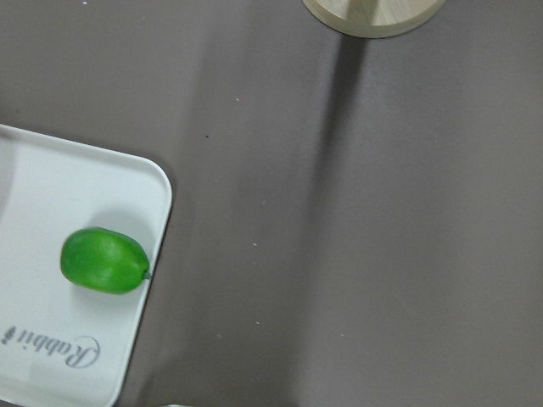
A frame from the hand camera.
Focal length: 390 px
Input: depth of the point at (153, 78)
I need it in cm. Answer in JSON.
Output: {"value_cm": 36.5}
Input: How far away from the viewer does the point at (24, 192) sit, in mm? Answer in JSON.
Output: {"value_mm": 356}
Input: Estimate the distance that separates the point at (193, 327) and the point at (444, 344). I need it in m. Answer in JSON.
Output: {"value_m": 0.205}
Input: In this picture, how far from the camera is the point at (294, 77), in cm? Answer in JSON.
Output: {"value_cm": 35.6}
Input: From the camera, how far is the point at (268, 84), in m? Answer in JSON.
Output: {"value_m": 0.357}
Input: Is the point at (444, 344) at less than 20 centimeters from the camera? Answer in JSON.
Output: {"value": false}
